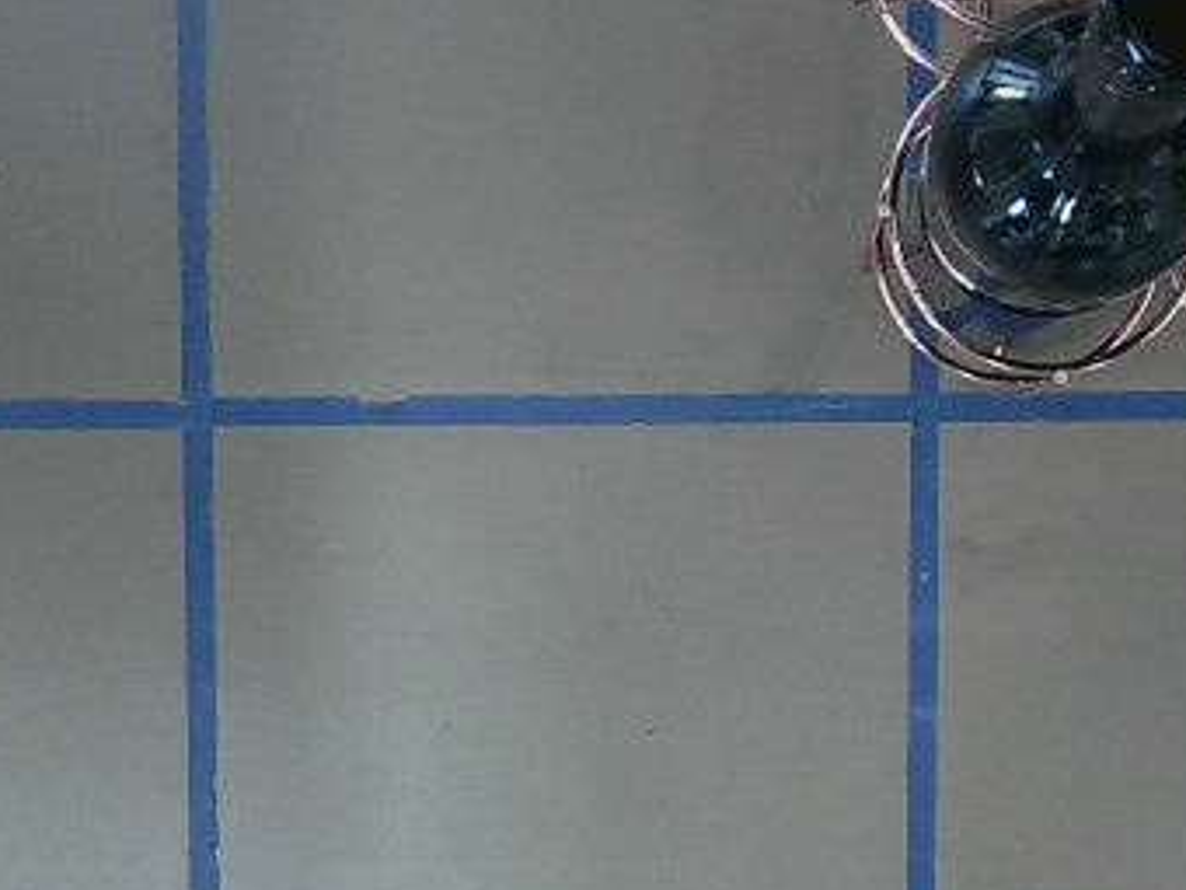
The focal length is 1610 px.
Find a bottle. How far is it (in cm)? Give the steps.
Pixel: (1076, 165)
Endpoints: (1033, 11), (1176, 258)
Size in the image = sqrt((1176 - 1033)^2 + (258 - 11)^2) = 285 px
Actual size ≈ 6.6 cm
Distance from the camera = focal length * actual size / size in the image = 1610 * 6.6 / 285 = 37.3 cm
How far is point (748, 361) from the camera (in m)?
0.542
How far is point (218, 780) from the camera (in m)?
0.548
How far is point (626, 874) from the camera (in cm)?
55.1
